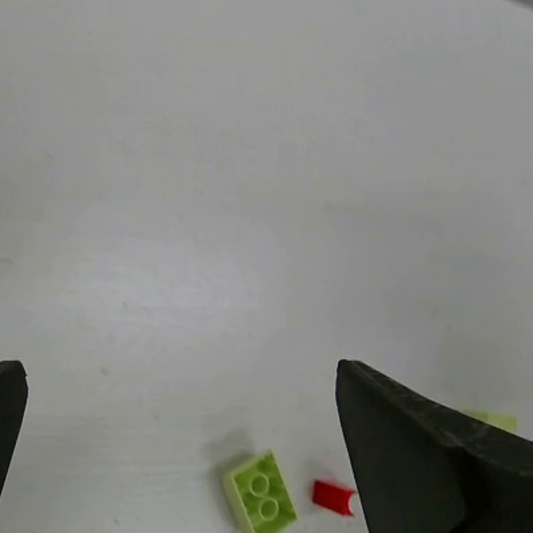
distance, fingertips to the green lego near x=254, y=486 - 19.2 cm
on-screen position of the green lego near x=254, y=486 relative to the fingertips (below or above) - below
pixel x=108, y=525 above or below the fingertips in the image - below
